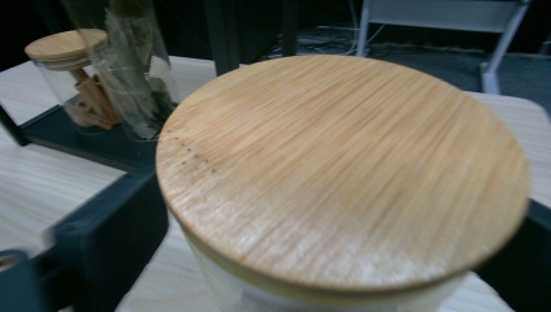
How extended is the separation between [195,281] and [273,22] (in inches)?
79.64

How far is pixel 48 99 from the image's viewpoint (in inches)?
15.96

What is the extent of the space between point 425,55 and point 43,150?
6.945ft

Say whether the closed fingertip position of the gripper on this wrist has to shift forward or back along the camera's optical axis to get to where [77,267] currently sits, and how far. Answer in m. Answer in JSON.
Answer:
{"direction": "back", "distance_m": 0.053}

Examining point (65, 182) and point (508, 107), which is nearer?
point (65, 182)

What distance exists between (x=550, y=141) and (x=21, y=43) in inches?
62.08

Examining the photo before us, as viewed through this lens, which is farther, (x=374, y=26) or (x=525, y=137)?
(x=374, y=26)

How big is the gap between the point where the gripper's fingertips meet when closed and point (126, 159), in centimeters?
21.8

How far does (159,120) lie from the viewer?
0.280 metres

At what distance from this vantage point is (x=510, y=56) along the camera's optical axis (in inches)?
70.15

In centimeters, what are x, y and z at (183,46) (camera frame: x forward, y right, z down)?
(170.7, -55.3, -66.4)

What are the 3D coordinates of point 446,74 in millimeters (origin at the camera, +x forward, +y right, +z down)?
(1663, 1015, -480)

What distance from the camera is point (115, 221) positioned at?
0.065 metres

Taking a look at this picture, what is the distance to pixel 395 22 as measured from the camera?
161.7 centimetres

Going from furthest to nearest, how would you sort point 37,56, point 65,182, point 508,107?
point 508,107 > point 65,182 > point 37,56

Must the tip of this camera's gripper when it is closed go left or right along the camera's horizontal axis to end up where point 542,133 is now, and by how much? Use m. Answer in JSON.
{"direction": "right", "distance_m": 0.265}

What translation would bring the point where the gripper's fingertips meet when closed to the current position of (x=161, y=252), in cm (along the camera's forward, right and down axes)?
(9.8, -9.4, 6.6)

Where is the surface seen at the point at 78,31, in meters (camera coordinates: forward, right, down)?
(0.225, -0.158, -0.099)

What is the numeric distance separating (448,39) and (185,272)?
2188mm

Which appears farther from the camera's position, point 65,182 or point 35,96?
point 35,96

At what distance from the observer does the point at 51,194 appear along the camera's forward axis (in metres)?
0.262

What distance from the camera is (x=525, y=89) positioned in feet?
4.843

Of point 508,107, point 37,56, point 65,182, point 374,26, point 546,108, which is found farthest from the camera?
point 374,26

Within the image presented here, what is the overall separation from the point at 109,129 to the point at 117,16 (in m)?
0.134

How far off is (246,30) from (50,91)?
1.359 metres

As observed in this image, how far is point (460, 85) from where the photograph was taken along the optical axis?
1.562m

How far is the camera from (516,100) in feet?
1.098
